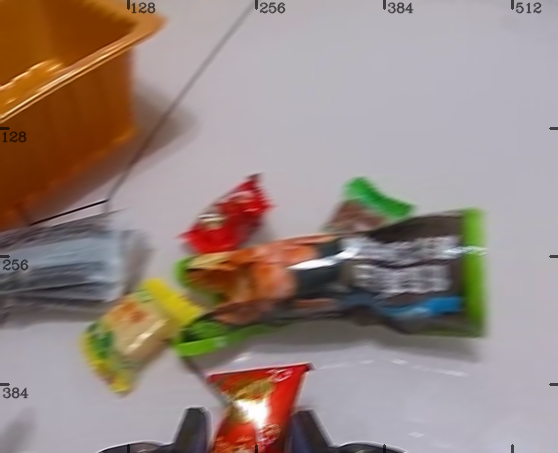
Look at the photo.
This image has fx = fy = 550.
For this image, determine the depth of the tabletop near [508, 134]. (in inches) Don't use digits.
ten inches

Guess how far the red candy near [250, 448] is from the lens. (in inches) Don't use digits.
five inches

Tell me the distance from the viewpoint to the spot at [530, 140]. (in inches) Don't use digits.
ten inches

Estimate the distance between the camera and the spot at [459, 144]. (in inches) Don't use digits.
ten inches

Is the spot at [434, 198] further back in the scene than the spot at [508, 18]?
no

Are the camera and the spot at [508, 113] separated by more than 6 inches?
yes

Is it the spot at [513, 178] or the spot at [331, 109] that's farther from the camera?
the spot at [331, 109]

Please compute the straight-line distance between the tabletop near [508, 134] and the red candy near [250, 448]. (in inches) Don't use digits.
eight inches

